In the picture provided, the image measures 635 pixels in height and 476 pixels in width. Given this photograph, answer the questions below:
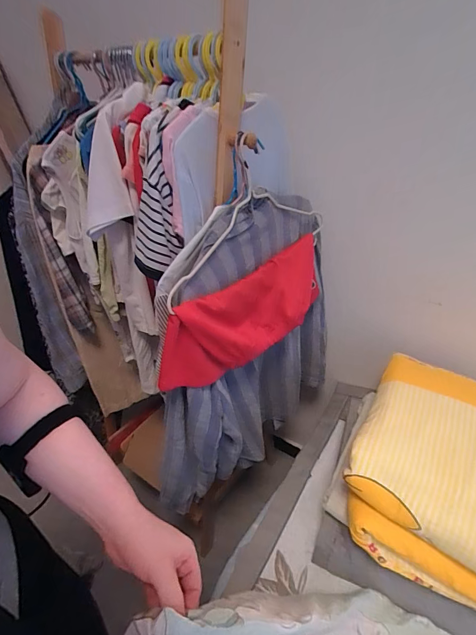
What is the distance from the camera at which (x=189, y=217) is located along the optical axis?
0.569 metres

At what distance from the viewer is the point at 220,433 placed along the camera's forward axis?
26.23 inches

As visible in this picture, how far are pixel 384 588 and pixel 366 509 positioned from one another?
21.7cm

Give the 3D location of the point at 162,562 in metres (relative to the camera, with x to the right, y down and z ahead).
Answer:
(-0.076, 0.248, 0.341)

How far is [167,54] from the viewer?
55.0 cm

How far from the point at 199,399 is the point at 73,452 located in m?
0.261

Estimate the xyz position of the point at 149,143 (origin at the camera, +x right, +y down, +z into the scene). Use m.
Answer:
(-0.132, -0.261, 0.506)

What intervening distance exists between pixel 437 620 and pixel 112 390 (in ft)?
3.246

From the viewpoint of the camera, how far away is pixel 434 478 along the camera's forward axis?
56.6 cm

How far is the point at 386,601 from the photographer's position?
2.065ft

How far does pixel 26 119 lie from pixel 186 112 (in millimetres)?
1121

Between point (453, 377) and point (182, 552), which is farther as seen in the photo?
point (453, 377)

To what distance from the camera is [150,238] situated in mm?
561

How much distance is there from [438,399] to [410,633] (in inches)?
16.21

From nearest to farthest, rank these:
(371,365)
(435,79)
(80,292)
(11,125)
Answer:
(435,79)
(80,292)
(371,365)
(11,125)

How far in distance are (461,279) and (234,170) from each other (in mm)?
660

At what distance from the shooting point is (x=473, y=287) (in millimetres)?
864

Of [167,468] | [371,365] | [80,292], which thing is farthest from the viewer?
[371,365]

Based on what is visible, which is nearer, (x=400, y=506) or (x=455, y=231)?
(x=400, y=506)

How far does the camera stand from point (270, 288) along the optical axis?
66.6 cm

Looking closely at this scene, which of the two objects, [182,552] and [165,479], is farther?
[165,479]

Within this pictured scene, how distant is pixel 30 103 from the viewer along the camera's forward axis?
1179mm

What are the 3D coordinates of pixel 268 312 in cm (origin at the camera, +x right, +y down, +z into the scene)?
(6.0, -1.0, 67.2)
